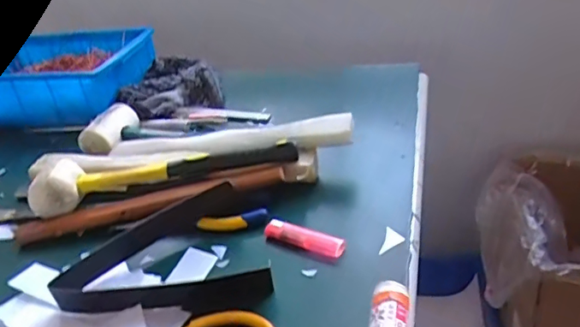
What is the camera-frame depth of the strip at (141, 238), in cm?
48.8
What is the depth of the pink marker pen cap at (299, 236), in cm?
49.8
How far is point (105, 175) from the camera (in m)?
0.551
